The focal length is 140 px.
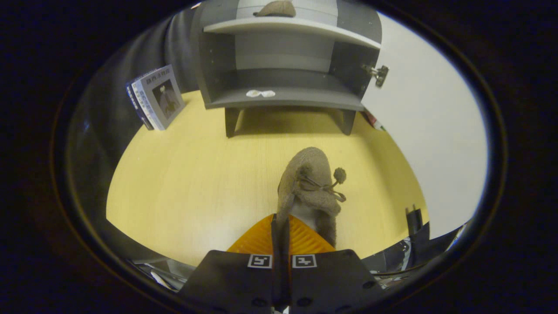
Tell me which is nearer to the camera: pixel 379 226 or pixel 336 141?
pixel 379 226

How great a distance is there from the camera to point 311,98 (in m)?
0.26

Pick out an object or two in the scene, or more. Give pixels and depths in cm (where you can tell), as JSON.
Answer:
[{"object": "brown fuzzy shoe", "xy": [311, 183]}, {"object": "metal hinge", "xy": [378, 73], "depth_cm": 18.5}, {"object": "grey shoe cabinet", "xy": [283, 82], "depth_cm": 30.9}, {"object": "yellow wooden tabletop", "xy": [196, 174], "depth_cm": 26.7}, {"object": "book", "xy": [157, 96]}]

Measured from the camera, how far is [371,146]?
0.36 metres

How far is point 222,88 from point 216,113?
0.524 ft

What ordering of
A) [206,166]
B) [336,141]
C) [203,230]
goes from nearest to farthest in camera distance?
[203,230]
[206,166]
[336,141]

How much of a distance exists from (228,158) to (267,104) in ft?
0.51

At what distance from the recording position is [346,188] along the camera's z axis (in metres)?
0.27

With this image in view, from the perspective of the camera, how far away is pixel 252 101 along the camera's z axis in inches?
9.35

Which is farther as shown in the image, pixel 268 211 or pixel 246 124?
pixel 246 124

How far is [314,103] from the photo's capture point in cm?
26.0

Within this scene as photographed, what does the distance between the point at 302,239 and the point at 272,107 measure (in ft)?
1.44

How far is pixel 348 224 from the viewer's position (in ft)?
0.73

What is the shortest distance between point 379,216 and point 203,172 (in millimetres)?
385

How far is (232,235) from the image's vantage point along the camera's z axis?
200mm

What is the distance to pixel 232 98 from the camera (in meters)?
0.24

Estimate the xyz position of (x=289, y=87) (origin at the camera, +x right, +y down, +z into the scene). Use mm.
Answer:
(15, -200, 289)

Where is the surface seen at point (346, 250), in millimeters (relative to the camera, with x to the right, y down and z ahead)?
(40, 64, 68)
